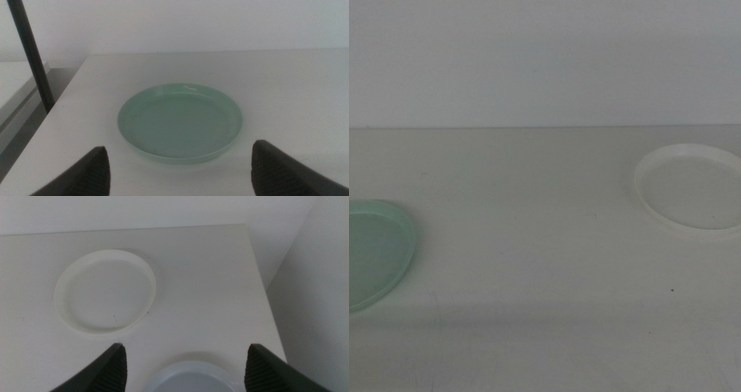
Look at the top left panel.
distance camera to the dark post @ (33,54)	392 millimetres
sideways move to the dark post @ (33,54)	left by 227 millimetres
